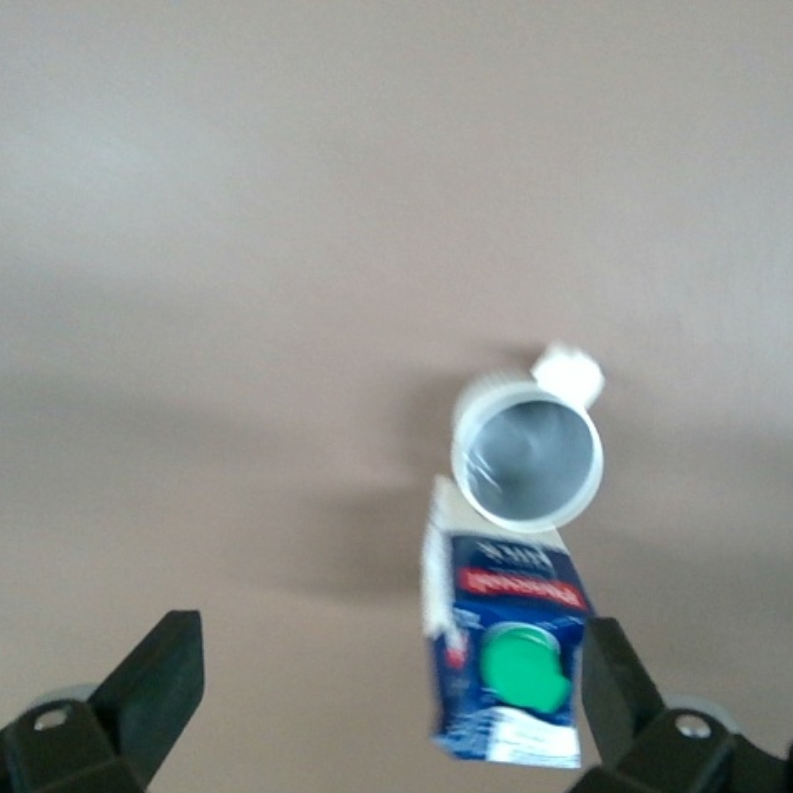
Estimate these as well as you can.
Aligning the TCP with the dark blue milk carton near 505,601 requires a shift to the right.
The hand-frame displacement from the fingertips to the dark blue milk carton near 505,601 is 0.042 m right, 0.037 m down and 0.126 m forward.
